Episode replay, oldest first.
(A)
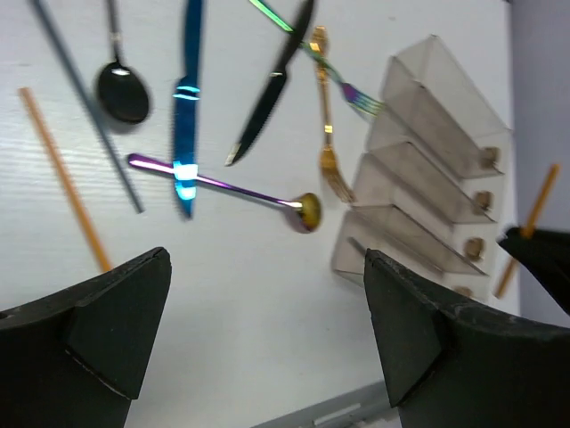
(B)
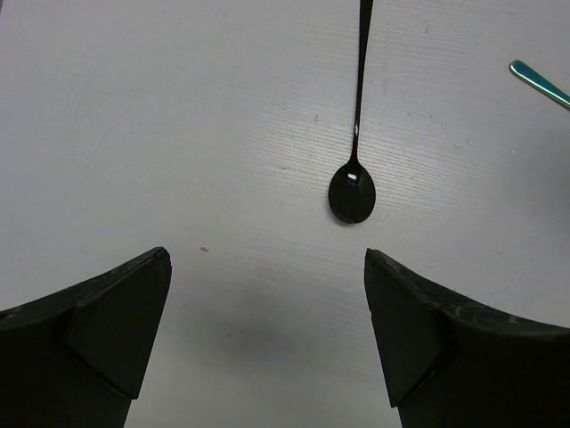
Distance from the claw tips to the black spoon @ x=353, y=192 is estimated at 16.0 centimetres.
